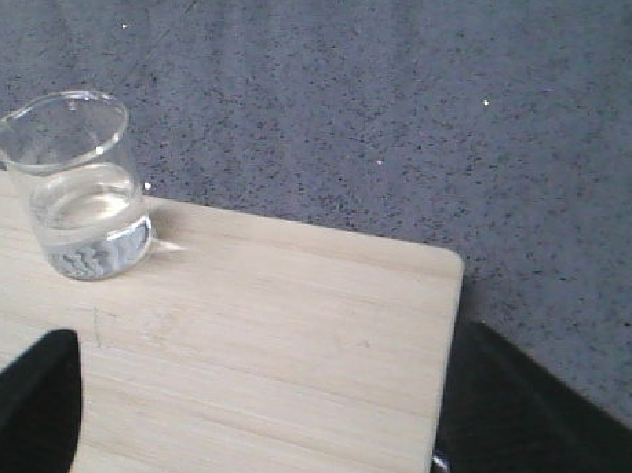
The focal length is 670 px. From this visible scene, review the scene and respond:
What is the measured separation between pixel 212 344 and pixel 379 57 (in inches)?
10.16

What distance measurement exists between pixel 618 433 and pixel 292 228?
20.5 cm

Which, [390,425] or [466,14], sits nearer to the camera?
[390,425]

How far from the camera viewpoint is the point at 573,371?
0.827 feet

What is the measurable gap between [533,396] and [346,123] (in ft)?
0.971

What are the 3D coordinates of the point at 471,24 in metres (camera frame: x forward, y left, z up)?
(0.460, -0.106, 0.145)

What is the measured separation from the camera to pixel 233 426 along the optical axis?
0.216 metres

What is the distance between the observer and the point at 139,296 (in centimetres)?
25.9

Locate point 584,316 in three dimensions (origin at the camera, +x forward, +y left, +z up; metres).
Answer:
(0.270, -0.102, -0.030)

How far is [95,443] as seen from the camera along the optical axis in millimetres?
214

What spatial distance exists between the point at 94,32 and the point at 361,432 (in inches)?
14.90

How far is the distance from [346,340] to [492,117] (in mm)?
190

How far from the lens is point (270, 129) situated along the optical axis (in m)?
0.374

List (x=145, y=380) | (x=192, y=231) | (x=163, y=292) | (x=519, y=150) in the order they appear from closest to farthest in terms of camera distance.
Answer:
1. (x=145, y=380)
2. (x=163, y=292)
3. (x=192, y=231)
4. (x=519, y=150)

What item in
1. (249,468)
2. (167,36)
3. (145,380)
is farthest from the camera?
(167,36)

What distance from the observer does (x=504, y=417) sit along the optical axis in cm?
9.9

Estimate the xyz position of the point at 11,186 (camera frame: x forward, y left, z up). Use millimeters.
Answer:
(314, 145, 24)

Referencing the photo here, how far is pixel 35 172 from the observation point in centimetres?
22.5

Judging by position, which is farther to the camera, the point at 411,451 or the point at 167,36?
the point at 167,36

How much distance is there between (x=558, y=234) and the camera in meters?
0.304

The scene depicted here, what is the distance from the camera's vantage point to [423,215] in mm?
316

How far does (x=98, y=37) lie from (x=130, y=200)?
0.869 feet

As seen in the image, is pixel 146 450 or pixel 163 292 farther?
pixel 163 292
